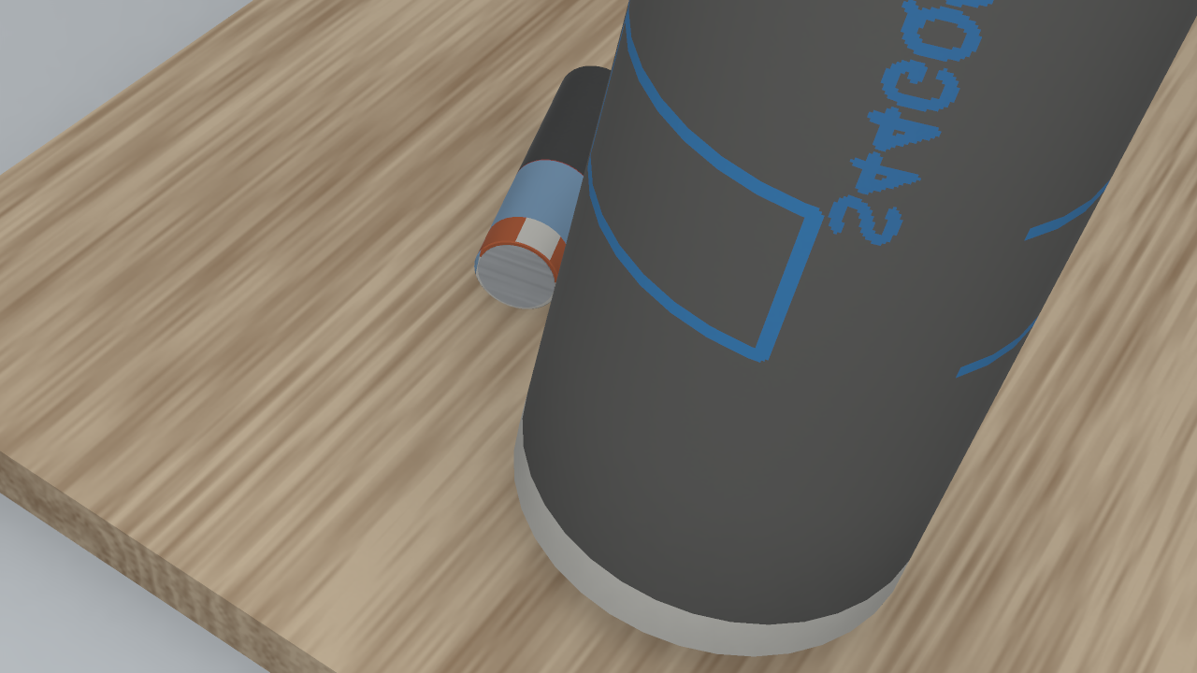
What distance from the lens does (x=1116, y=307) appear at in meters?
0.340

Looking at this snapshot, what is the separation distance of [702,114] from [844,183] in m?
0.018

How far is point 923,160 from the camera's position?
0.198 metres

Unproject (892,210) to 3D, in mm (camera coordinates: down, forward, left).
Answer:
(-13, 203, -31)

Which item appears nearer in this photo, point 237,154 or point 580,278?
point 580,278

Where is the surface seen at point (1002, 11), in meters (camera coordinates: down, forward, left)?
(-0.031, 0.184, -0.039)

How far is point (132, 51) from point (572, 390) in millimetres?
142

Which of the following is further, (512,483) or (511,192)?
(511,192)

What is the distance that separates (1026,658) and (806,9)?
0.422 feet

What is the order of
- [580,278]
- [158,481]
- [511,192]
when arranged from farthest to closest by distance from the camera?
[511,192] → [158,481] → [580,278]

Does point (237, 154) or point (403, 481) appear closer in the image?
point (403, 481)

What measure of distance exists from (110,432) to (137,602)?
2.5 centimetres

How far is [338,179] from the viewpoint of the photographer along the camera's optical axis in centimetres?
32.3

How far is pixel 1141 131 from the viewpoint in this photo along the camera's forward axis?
0.378m

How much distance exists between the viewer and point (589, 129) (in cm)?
32.3

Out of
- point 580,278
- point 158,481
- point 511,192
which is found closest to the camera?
point 580,278

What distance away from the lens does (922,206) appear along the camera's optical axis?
20.3cm

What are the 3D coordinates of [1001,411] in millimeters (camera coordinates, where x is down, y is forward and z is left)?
(13, 316, -67)

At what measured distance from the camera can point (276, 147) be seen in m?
0.325

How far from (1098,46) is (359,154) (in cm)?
16.5

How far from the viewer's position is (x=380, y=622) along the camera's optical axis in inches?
10.38

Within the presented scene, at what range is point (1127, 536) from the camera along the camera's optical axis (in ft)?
0.992

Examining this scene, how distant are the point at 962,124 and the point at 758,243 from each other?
0.093 feet
